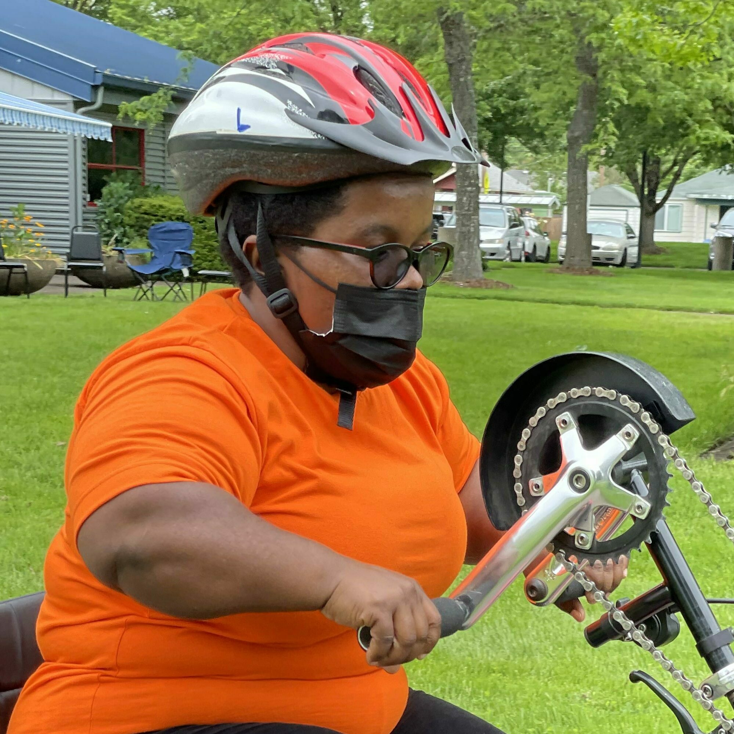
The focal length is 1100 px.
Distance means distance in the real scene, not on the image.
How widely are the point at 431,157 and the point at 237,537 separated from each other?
0.75 meters

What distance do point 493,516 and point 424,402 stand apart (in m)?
0.54

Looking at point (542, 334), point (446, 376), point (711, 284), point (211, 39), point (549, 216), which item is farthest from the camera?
point (549, 216)

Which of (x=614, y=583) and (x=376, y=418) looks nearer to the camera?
(x=614, y=583)

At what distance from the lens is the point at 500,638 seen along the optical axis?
4.67m

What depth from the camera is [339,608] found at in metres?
1.40

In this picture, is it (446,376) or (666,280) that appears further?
(666,280)

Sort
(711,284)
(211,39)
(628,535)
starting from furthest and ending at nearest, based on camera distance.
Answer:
(711,284)
(211,39)
(628,535)

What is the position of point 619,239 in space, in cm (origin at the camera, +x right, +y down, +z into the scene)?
(832, -421, 3638)

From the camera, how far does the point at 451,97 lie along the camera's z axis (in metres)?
22.3

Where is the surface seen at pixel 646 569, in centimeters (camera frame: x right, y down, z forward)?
(140, 101, 550)

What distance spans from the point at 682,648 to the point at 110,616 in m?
3.42

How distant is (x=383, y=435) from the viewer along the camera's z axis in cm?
199

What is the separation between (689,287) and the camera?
25.1m

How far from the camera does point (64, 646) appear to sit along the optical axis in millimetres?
1766

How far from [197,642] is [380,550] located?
33cm

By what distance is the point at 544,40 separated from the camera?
2173 cm

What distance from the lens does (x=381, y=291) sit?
73.7 inches

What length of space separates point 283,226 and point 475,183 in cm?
1939

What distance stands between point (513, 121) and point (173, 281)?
25.5m

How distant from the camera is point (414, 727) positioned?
206 centimetres

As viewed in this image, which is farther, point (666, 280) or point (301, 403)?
point (666, 280)

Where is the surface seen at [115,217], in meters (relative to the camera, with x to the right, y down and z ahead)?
(-4.84, -2.88, 21.23)
